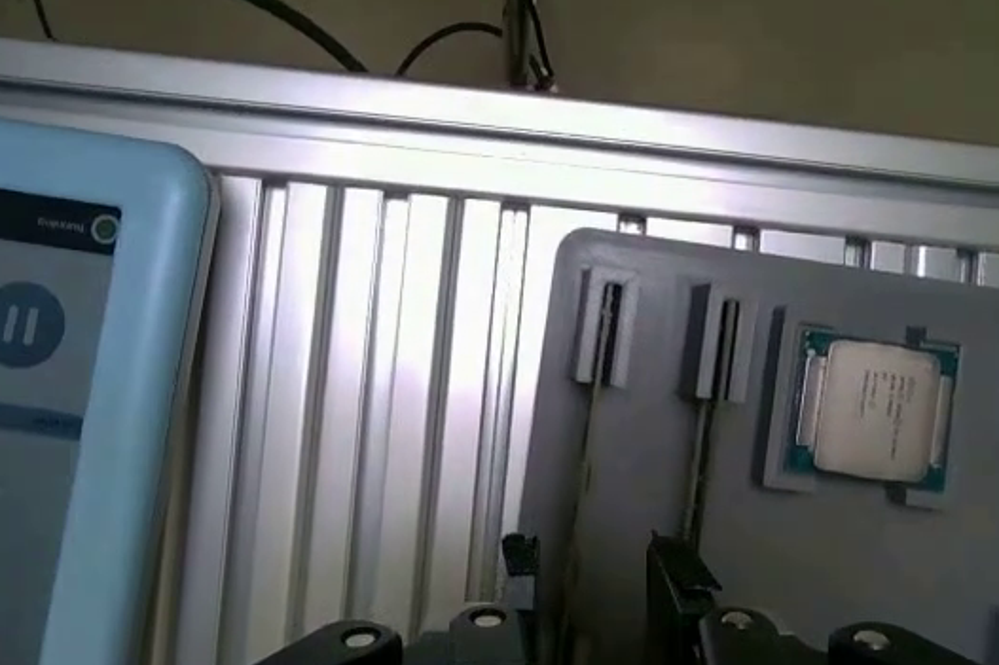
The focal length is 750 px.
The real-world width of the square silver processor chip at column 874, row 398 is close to 4.8 centimetres.
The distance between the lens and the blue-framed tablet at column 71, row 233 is 20.6 centimetres.
